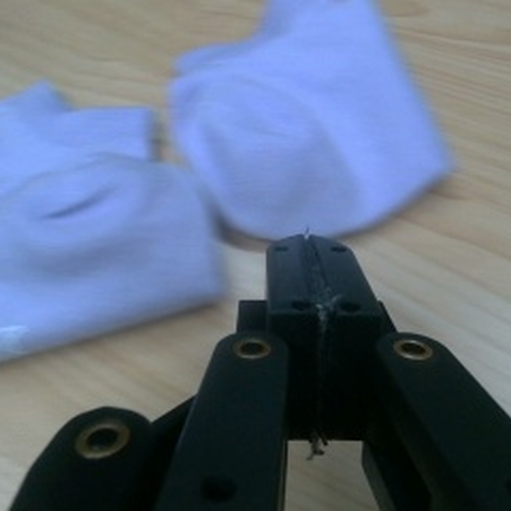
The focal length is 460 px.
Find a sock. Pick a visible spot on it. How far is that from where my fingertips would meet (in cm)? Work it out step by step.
Where the fingertips would meet: at (295, 282), depth ~ 11.2 cm
Sock: at (307, 137), depth ~ 15.2 cm
Ahead = object depth - fingertip depth = 15.2 - 11.2 = 4.0 cm
Right of the fingertips ~ 0.7 cm
Down from the fingertips ~ -4.5 cm
Total distance = sqrt(ahead**2 + right**2 + down**2) = sqrt(4.0**2 + 0.7**2 + (-4.5)**2) = 6.1 cm
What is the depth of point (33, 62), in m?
0.21
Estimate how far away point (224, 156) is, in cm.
15.4
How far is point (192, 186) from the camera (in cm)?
15.9
